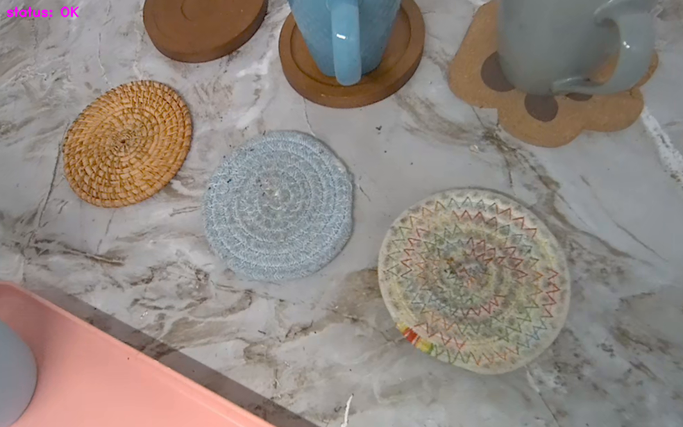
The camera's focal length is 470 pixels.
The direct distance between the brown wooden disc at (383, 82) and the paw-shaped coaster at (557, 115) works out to 11.3 cm.
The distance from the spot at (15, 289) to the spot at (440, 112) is 31.9 cm.
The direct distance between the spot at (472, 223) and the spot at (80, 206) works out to 27.9 cm.
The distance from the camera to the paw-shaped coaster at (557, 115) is 33.0 cm.
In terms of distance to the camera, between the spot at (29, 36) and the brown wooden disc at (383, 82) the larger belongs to the spot at (29, 36).
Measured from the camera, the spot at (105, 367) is 27.7 cm away.
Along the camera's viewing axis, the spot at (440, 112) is 34.5 cm out.
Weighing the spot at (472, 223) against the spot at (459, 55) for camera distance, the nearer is the spot at (472, 223).
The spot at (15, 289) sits 29.4 cm from the camera.
